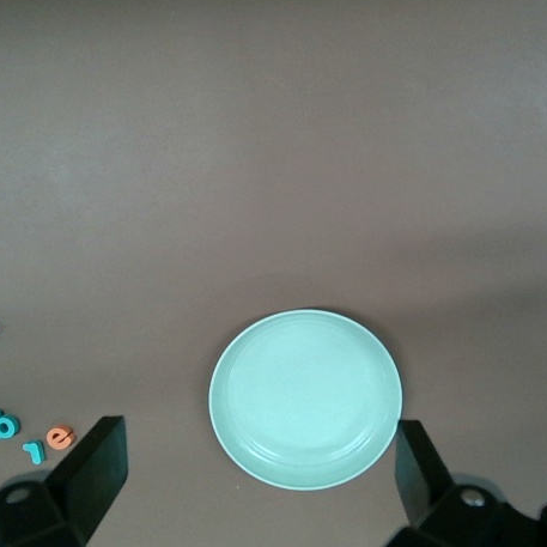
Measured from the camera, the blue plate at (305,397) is 49.6 centimetres away.
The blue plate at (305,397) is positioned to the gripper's right.
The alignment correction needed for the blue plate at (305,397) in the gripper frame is 2.4 centimetres right and 12.4 centimetres down.
